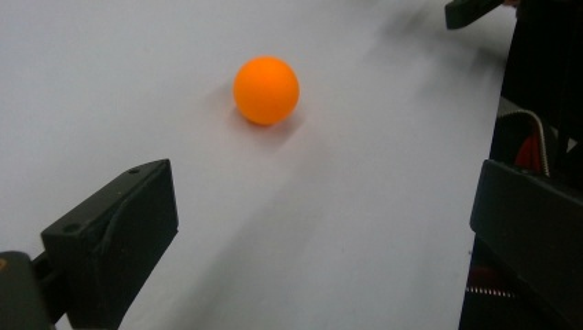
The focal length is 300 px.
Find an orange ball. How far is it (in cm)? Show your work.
Pixel: (266, 85)
Opposite edges: (266, 57), (266, 124)
Size in the image = 124 - 57 = 67 px
Real size ≈ 3.9 cm
Distance = focal length · real size / size in the image = 300 · 3.9 / 67 = 17.5 cm
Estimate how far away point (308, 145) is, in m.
0.19
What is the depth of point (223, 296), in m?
0.14
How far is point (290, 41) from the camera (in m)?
0.25
